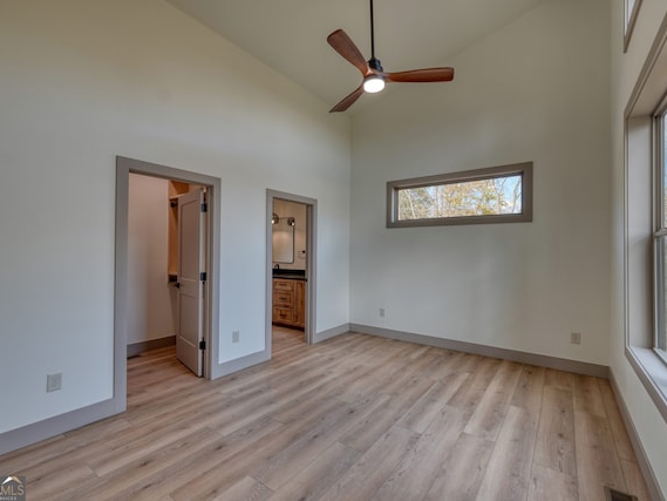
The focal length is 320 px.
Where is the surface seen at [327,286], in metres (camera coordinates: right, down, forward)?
(-0.10, 0.57, 4.98)

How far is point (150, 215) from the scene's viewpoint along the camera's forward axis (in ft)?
14.2

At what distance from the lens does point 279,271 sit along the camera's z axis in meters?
6.37

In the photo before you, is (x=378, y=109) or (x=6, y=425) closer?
(x=6, y=425)

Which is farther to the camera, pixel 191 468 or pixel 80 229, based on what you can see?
pixel 80 229

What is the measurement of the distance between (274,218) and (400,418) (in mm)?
4967

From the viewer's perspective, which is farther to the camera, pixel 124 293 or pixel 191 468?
pixel 124 293

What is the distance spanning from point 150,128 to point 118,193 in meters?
0.68

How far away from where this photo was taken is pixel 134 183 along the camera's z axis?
411 centimetres

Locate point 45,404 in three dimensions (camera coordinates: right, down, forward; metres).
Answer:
(-2.08, 1.10, 2.22)

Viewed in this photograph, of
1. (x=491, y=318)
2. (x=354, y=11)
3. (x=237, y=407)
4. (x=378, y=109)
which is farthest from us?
(x=378, y=109)

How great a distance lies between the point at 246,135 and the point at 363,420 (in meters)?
3.21

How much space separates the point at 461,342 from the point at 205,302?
335 cm

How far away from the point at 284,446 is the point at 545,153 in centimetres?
415

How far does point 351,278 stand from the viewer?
5.44 m

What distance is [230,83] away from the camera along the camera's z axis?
11.6 feet

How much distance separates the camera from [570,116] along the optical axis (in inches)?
145

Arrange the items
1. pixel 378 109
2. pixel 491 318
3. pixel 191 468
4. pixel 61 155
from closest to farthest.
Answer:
pixel 191 468 → pixel 61 155 → pixel 491 318 → pixel 378 109

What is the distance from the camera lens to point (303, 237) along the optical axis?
6.53 meters

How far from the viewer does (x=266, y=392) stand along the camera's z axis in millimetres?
3051

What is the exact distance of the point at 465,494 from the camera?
178 cm

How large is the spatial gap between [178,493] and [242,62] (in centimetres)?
404

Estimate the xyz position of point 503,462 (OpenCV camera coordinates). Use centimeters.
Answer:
(109, 137, 207)
